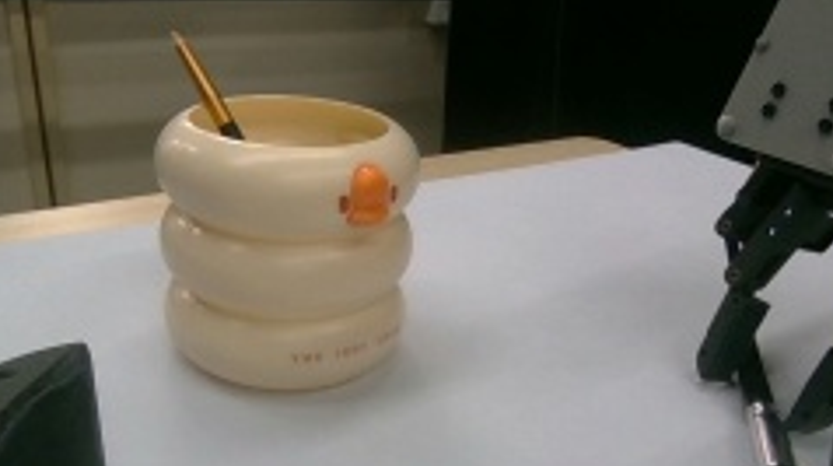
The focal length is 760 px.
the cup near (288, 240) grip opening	9.6 centimeters
